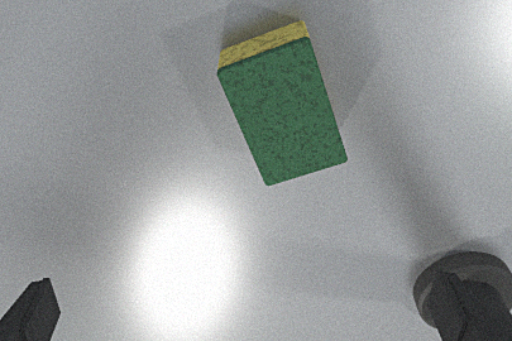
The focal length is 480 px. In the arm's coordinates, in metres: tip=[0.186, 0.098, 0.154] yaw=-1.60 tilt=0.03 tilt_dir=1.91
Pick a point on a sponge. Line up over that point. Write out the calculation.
Sponge: pixel (282, 104)
Spot straight below the gripper: (247, 23)
Offset right in the image ≈ 0.023 m
Offset up in the image ≈ -0.039 m
Image right, in the arm's axes = (cos(yaw), sin(yaw)) = (cos(-1.60), sin(-1.60)) = (-0.029, -1.000)
Image up, in the arm's axes = (-sin(yaw), cos(yaw)) = (1.000, -0.029)
Move = offset right × image right + offset up × image up = 0.023 × (-0.029, -1.000) + (-0.039) × (1.000, -0.029) = (-0.040, -0.022) m
Goal = tip + move = (0.186, 0.098) + (-0.040, -0.022) = (0.146, 0.076) m
Length of the move = √((-0.040)² + (-0.022)²) = 0.046 m
Lined up already (within 0.02 m)? 0.046 ≥ 0.02, so no
